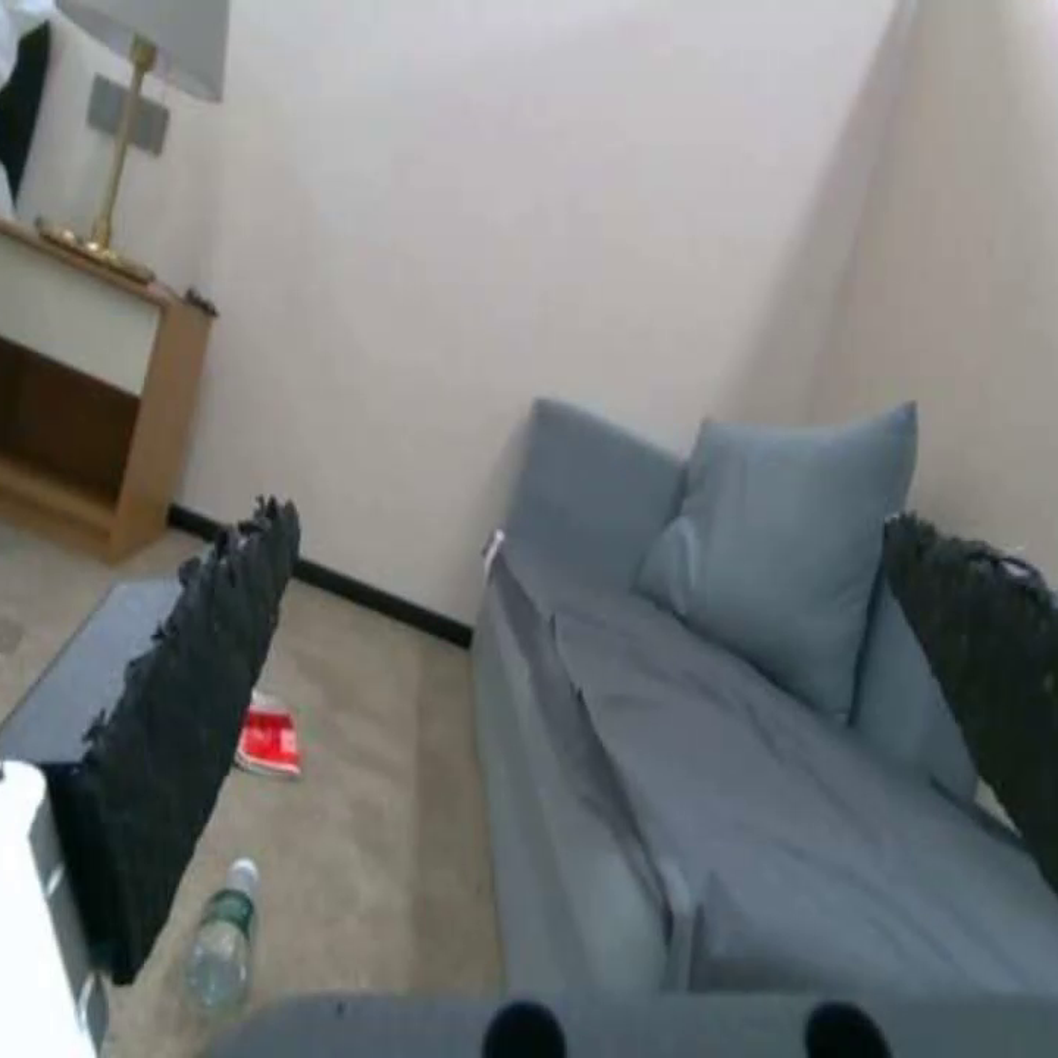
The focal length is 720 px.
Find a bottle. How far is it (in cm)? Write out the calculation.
Location: (222, 941)
Edge pixels: (193, 935), (253, 940)
Apparent size = sqrt((253 - 193)^2 + (940 - 935)^2) = 60 px
Actual size: about 5.5 cm
Distance from the camera = focal length * actual size / apparent size = 720 * 5.5 / 60 = 66.0 cm
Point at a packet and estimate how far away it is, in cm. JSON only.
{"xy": [268, 738], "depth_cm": 110.9}
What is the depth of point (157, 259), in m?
1.819
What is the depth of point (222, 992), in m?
0.680
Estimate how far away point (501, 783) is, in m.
1.057
